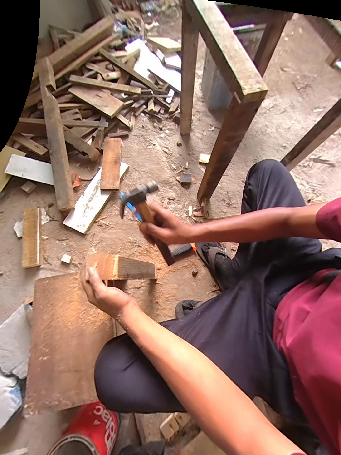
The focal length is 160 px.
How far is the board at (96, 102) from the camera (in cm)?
90.3
